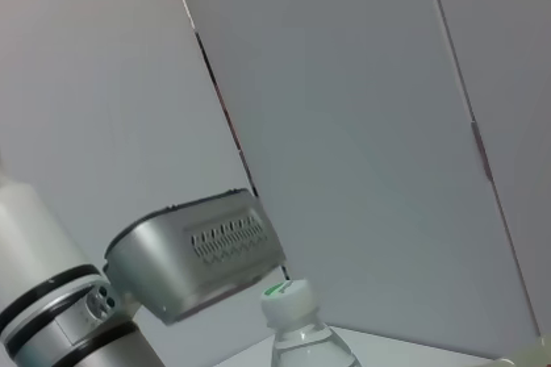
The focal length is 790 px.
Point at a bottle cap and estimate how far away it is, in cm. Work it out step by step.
Location: (289, 301)
Edge pixels: (264, 313), (312, 291)
Apparent span = √((312 - 264)² + (313 - 291)²) = 53 px
Physical span ≈ 3.1 cm
Depth = focal length · physical span / apparent span = 790 · 3.1 / 53 = 46.2 cm
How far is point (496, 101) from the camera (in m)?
0.576
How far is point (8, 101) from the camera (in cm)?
85.1
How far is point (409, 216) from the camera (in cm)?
72.7
